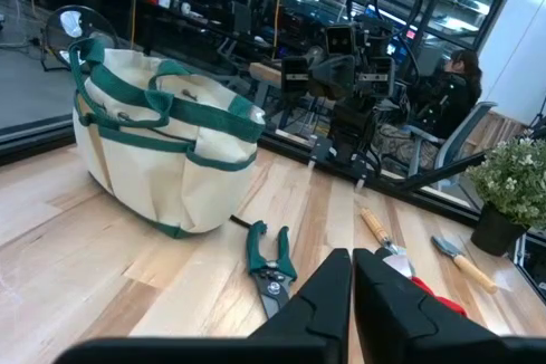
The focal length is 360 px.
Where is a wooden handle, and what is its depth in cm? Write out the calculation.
Position in the image: (465, 264)
Opposite edges: (455, 257), (496, 290)
Apparent size = √((496 - 455)² + (290 - 257)²) = 53 px
Real size ≈ 7.8 cm
Distance = focal length · real size / apparent size = 360 · 7.8 / 53 = 53.0 cm
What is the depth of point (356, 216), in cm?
62.4
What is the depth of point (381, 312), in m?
0.072
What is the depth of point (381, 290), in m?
0.075
